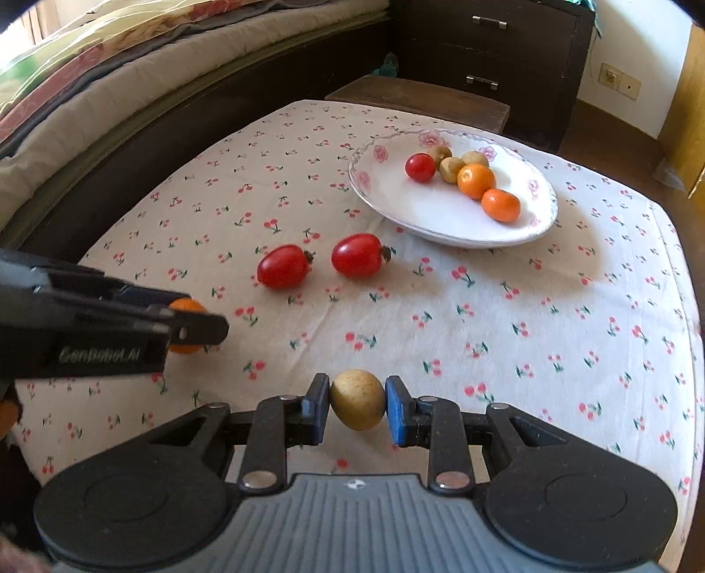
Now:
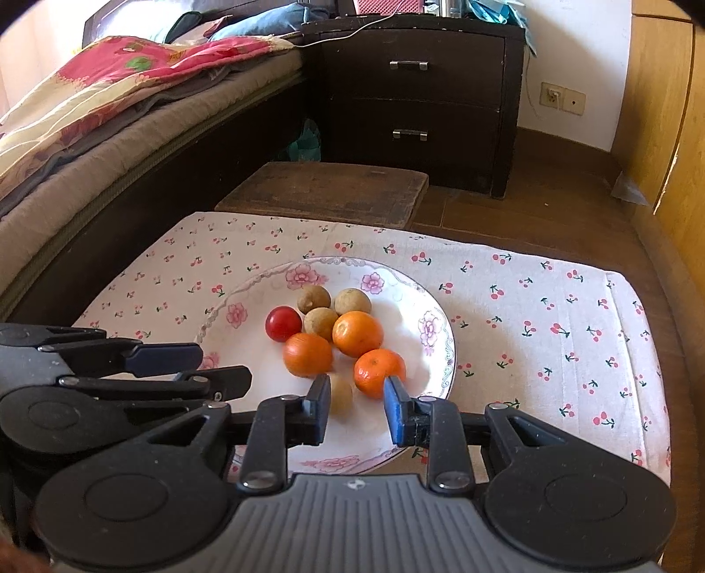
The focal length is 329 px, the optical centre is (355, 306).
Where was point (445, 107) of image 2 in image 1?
[516, 64]
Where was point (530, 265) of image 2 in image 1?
[594, 177]
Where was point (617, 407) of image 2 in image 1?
[661, 279]
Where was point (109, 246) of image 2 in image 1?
[222, 112]
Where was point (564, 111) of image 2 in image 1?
[619, 93]
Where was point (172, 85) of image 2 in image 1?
out of view
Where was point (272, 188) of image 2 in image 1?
[379, 92]
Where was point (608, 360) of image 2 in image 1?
[652, 249]
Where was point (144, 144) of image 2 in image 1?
[264, 35]
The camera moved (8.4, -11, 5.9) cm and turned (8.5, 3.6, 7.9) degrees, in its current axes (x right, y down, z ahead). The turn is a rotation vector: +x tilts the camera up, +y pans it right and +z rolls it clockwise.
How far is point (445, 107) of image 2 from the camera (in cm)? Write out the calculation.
Same point in image 1: (516, 64)
Lens distortion: too large to triangulate
Depth by eye ≈ 69.3 cm
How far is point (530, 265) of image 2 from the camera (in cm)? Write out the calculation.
Same point in image 1: (594, 177)
Lens distortion: too large to triangulate
Depth by eye ≈ 29.1 cm
